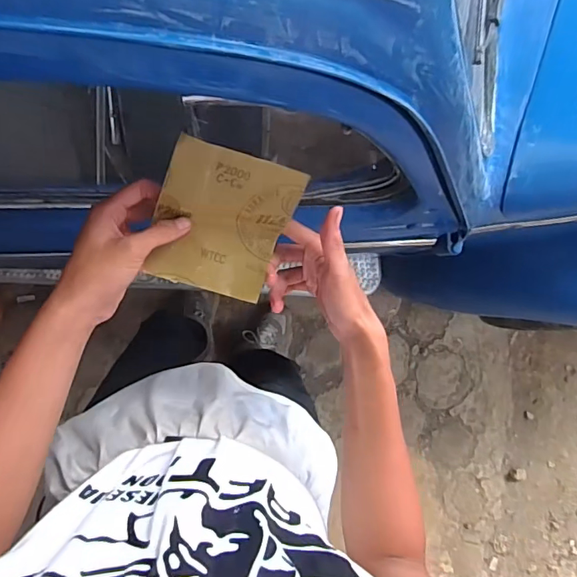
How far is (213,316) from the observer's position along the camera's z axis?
146.0 centimetres

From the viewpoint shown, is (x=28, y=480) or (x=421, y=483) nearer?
(x=28, y=480)

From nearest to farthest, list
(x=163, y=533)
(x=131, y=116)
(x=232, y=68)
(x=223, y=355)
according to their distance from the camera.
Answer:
1. (x=163, y=533)
2. (x=232, y=68)
3. (x=131, y=116)
4. (x=223, y=355)

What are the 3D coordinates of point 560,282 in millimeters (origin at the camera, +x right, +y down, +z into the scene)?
(668, -14, 1155)

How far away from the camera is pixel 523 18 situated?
61.0cm

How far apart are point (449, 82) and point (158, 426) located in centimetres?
43.3

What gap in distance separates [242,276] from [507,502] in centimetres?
153.0

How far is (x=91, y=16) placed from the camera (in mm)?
271

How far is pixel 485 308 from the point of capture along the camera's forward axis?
136.3 cm

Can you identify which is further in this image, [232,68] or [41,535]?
[232,68]

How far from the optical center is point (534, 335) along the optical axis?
1.588 m

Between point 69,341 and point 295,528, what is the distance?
9.30 inches

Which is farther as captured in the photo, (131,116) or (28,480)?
(131,116)

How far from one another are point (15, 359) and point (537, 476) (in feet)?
5.565

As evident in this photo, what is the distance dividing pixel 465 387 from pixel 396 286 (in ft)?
1.305

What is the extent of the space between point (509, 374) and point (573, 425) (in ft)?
0.895

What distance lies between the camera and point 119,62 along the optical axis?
537mm

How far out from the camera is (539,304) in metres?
1.222

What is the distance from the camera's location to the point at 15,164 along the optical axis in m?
1.038

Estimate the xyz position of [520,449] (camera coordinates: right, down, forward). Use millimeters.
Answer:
(775, 536, 1571)

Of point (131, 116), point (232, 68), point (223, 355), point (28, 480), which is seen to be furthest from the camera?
point (223, 355)

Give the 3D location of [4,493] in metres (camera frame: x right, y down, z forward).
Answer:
(-0.219, 0.158, 0.362)

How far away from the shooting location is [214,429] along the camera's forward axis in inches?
20.05
